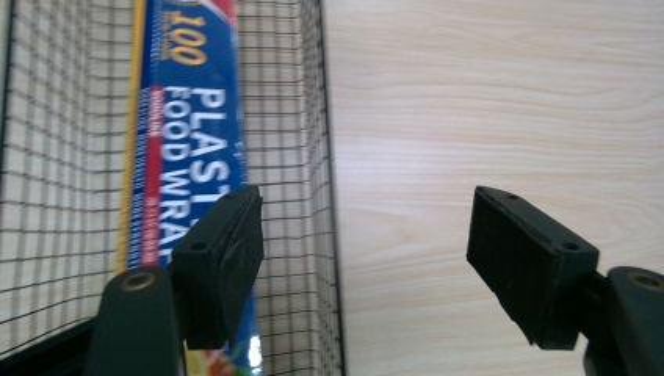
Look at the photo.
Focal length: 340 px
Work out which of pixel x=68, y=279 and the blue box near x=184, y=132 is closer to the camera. the blue box near x=184, y=132
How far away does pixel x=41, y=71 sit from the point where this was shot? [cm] 21.9cm
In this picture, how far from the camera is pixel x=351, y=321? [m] 0.243m
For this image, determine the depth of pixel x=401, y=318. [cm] 25.2cm
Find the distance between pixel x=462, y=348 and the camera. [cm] 25.9cm
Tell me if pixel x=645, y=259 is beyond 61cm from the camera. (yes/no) no
